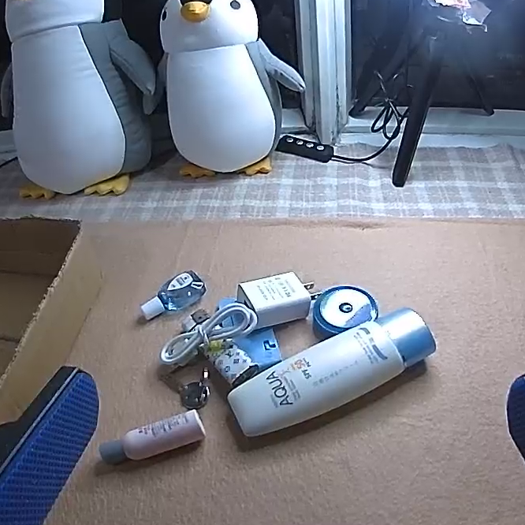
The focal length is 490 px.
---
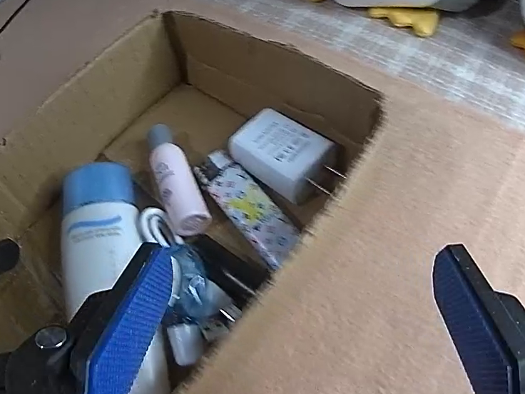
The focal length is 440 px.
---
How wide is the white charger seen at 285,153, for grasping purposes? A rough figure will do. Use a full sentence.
From the image, the width of the white charger seen at 285,153 is estimated at 4 centimeters.
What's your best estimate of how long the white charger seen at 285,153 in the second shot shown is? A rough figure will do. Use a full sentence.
Based on the photo, the length of the white charger seen at 285,153 in the second shot shown is estimated at 6 centimeters.
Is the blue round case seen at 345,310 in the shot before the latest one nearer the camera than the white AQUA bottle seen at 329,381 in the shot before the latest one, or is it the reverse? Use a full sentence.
Of the blue round case seen at 345,310 in the shot before the latest one and the white AQUA bottle seen at 329,381 in the shot before the latest one, the lower depth value goes to the white AQUA bottle.
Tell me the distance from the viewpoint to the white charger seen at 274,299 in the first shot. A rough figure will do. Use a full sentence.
The white charger seen at 274,299 in the first shot sits 36 centimeters from the camera.
